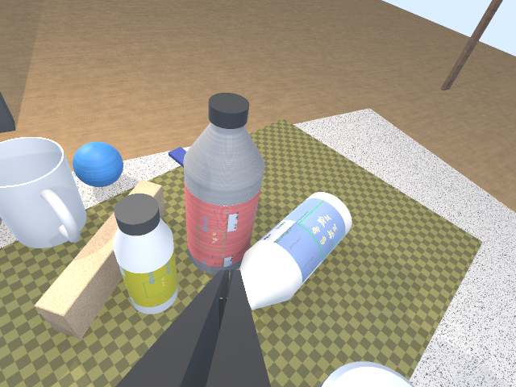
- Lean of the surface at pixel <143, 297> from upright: 0°
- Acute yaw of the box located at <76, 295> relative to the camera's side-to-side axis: 75°
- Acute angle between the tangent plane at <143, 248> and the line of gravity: 22°
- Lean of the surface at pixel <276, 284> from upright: 41°
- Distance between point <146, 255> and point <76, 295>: 7.3 cm
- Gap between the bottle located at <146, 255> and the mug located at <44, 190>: 5.8 cm
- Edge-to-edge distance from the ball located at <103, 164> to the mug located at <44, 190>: 1.6 cm
